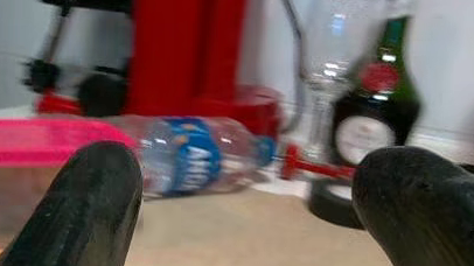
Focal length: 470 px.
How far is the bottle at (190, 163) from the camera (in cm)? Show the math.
Real size ~ 6.1 cm
Edges: (190, 118), (190, 191)
Size in the image = 191 - 118 = 73 px
Depth = focal length * real size / size in the image = 470 * 6.1 / 73 = 39.3 cm
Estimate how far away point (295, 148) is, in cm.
48.8
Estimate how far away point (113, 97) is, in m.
0.478
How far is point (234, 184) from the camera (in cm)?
42.0
